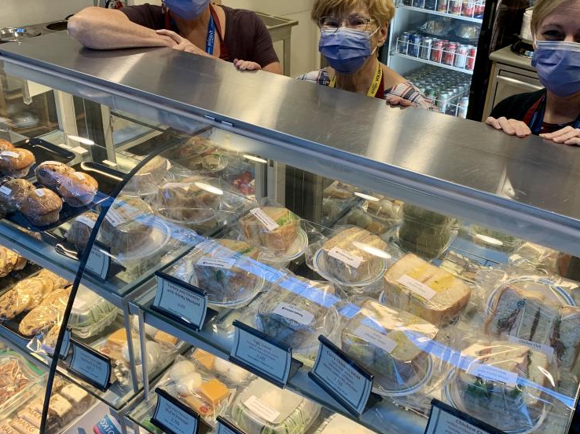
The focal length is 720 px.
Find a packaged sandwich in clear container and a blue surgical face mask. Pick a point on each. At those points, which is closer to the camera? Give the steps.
Packaged sandwich in clear container: pixel (502, 384), depth ≈ 98.6 cm
Blue surgical face mask: pixel (567, 65), depth ≈ 145.2 cm
Depths: 98.6 < 145.2
Answer: packaged sandwich in clear container
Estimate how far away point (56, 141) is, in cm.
146.0
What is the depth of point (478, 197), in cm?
107.7
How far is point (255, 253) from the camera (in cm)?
123.4
